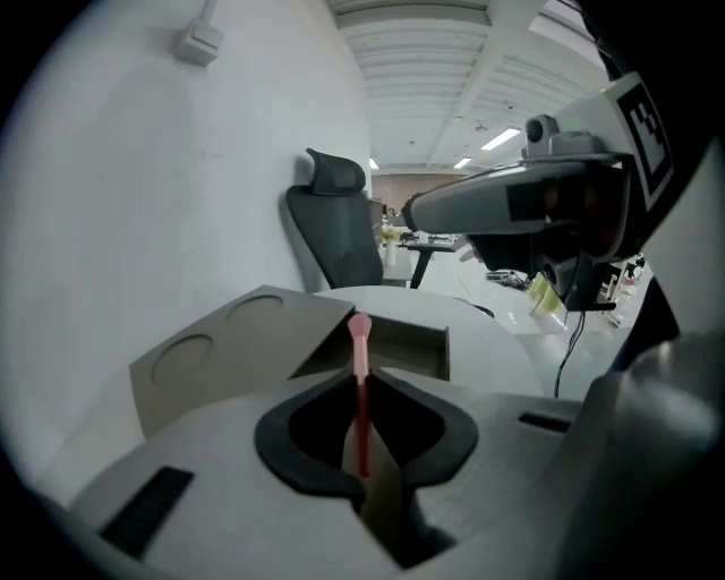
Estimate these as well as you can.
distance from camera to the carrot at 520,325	Not visible.
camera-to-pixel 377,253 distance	931 mm.
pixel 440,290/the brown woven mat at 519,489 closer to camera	No brown woven mat in view.
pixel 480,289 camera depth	2244 mm.
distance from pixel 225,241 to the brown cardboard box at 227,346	279 mm.
